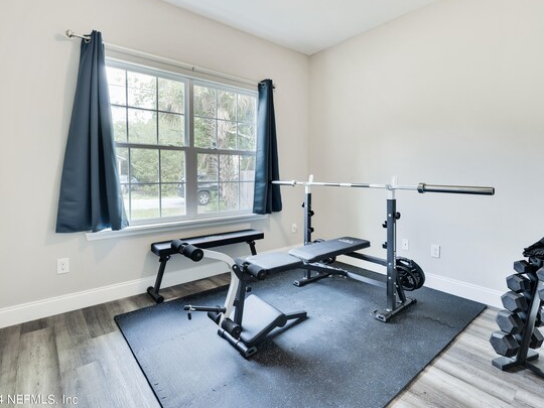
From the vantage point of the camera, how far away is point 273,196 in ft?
11.7

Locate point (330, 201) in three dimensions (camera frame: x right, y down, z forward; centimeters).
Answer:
(74, -3, 380)

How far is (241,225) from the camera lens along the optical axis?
346 centimetres

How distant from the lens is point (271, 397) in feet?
4.99

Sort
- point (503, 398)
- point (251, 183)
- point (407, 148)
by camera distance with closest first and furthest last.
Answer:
1. point (503, 398)
2. point (407, 148)
3. point (251, 183)

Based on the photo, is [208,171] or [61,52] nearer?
[61,52]

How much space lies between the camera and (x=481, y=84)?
2422 mm

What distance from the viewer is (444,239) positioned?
2.73m

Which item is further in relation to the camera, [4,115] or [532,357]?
[4,115]

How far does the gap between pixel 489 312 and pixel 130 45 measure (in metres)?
3.61

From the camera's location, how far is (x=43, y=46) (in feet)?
7.56

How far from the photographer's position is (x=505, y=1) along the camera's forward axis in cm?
226

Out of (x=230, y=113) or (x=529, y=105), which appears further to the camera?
(x=230, y=113)

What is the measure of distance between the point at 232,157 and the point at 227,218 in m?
0.66

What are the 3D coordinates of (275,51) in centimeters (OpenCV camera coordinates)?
(5, -178, 362)

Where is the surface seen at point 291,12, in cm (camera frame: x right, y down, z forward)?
(19, -181, 292)

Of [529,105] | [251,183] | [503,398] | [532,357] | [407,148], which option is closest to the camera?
[503,398]

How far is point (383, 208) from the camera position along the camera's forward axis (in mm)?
3198

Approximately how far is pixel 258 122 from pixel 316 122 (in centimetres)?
84

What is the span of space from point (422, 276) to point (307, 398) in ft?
4.55

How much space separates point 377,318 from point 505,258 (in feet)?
3.81

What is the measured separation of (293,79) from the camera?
3.81m

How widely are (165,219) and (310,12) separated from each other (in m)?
2.37
